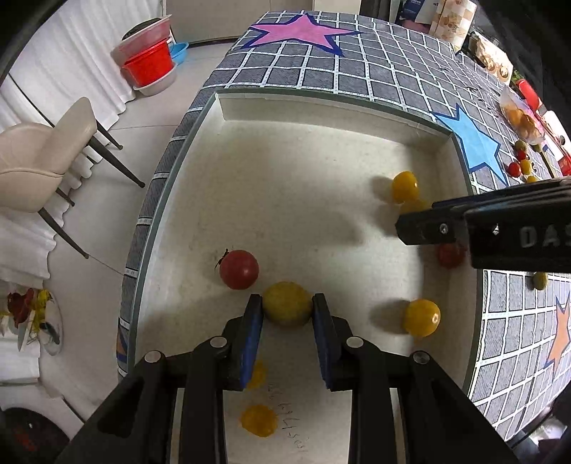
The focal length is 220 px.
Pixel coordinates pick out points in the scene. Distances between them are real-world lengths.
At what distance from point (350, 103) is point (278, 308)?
5.99 inches

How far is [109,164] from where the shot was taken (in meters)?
0.824

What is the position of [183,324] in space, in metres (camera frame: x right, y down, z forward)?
(-0.067, 0.052, 0.123)

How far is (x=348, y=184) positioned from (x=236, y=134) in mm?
101

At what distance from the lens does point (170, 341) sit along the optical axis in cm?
11.9

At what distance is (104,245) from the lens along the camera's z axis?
0.709 m

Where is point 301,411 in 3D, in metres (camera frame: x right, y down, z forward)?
(0.008, 0.105, 0.107)

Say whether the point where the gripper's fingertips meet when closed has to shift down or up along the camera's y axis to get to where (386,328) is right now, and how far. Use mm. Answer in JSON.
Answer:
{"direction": "down", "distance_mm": 19}

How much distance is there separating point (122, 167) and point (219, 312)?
2.727 ft

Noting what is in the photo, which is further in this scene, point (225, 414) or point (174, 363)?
point (225, 414)

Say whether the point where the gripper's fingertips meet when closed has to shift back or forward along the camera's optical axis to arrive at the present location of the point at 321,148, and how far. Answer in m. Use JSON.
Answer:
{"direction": "forward", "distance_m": 0.027}

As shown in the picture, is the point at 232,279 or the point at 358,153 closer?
the point at 232,279

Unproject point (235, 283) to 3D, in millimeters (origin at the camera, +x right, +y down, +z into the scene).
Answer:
(-28, 21, 113)

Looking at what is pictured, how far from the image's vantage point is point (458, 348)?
97mm

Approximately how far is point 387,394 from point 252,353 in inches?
2.16

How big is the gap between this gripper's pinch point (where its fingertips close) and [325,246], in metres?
0.041

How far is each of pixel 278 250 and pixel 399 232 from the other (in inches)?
2.93

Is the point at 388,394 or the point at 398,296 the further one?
the point at 398,296

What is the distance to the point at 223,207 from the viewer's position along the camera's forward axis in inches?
5.69

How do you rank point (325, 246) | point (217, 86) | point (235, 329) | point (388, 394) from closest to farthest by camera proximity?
1. point (388, 394)
2. point (235, 329)
3. point (325, 246)
4. point (217, 86)

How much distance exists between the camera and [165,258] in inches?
4.96

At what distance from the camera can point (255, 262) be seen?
121 mm

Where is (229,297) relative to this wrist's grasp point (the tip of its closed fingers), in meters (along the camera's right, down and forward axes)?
(-0.035, -0.001, -0.003)

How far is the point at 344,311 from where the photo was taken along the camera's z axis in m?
0.124

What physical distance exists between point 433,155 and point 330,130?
0.098 m

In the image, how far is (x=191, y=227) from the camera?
0.463 feet

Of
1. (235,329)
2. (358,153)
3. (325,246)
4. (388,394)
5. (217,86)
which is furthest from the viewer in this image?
(217,86)
